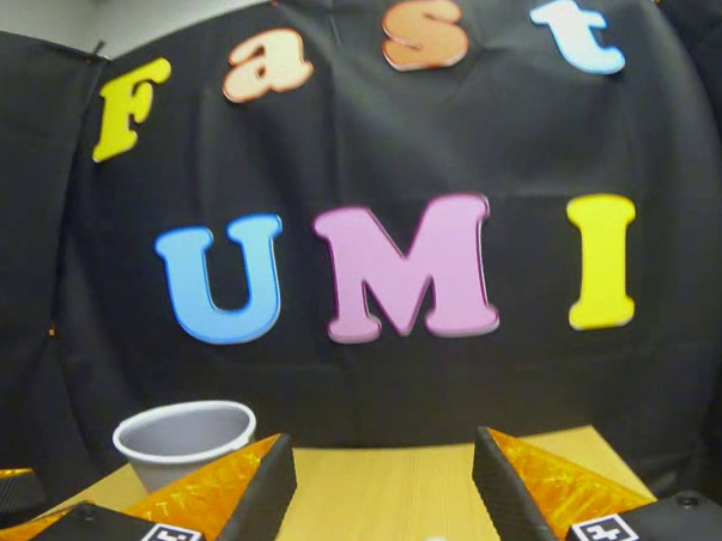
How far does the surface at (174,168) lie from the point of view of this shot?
63.7 cm or so.
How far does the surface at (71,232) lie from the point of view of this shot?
70.6 cm or so.
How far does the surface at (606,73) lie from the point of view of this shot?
47.0 cm or so.
